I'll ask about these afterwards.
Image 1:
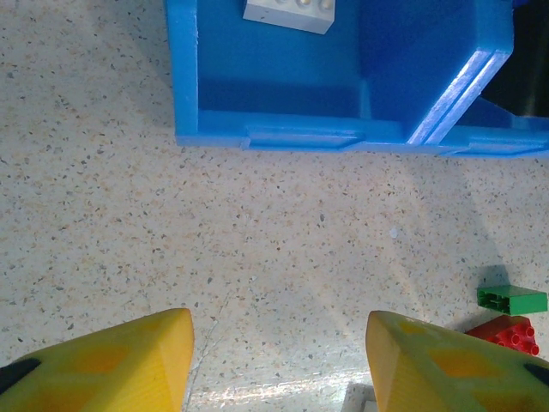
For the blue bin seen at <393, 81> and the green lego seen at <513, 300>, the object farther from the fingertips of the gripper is the green lego.
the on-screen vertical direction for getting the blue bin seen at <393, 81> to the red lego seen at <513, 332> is down
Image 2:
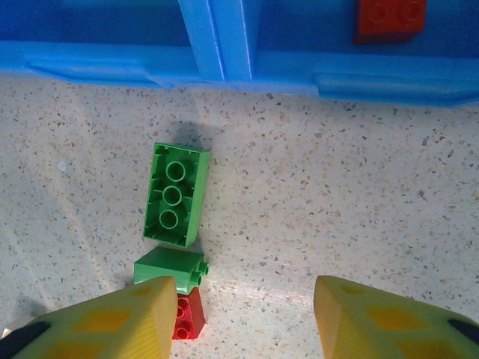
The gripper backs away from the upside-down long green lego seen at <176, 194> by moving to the right.
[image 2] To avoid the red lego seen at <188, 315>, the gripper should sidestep right.
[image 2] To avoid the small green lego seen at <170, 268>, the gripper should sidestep right.
